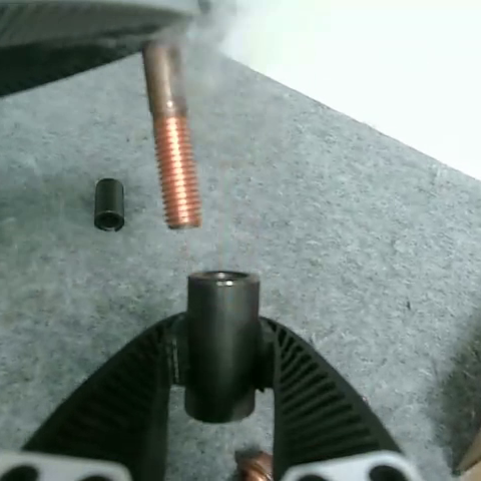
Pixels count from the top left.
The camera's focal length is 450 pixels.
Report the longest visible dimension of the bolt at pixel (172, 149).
5cm
